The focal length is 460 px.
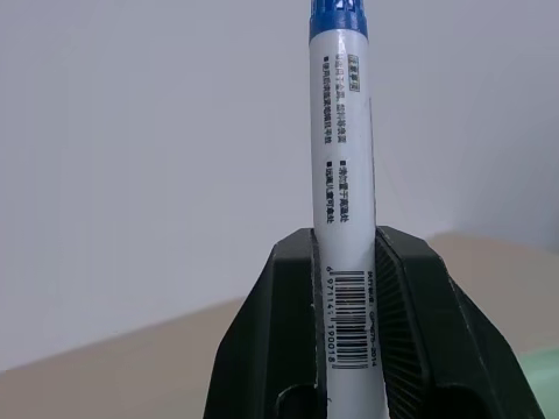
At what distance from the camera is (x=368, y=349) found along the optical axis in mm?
86

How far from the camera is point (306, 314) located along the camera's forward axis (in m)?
0.07

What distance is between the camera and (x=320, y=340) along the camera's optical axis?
63mm

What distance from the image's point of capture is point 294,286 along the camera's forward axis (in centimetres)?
7.1

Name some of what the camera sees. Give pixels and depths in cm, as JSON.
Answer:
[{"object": "white marker", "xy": [341, 215], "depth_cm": 9.0}]

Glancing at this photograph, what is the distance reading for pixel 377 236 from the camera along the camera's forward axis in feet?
0.29

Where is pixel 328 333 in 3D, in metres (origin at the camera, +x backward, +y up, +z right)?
(-0.087, -0.024, 0.009)

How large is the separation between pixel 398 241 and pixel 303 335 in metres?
0.03

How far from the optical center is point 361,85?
93 millimetres

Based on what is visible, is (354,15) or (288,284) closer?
(288,284)

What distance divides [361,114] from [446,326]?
0.05 metres

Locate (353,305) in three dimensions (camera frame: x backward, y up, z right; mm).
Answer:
(-87, -18, 14)

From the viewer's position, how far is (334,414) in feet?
0.28

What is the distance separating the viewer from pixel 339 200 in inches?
3.55

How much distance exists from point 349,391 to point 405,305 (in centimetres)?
2.9
